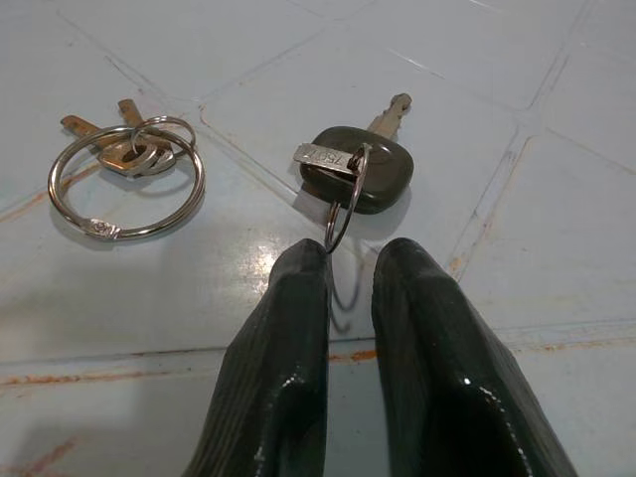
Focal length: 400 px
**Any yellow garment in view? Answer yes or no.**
No.

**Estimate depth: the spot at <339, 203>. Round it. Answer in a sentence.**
It's roughly 12 centimetres from the lens.

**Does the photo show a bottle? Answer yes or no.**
No.

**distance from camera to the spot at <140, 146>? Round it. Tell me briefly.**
12 centimetres or so.

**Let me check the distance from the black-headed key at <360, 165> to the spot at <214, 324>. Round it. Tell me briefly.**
Around 6 centimetres, point to point.

